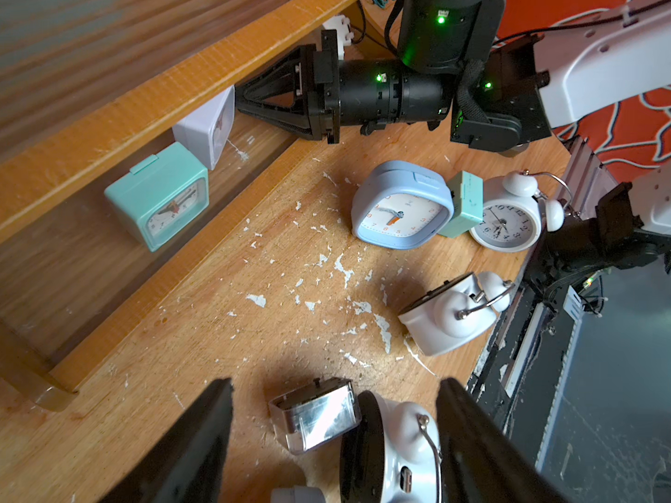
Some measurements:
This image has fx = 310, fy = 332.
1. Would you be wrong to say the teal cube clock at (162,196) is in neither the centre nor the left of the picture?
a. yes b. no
a
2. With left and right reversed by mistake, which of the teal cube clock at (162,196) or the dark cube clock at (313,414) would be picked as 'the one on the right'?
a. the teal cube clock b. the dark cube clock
a
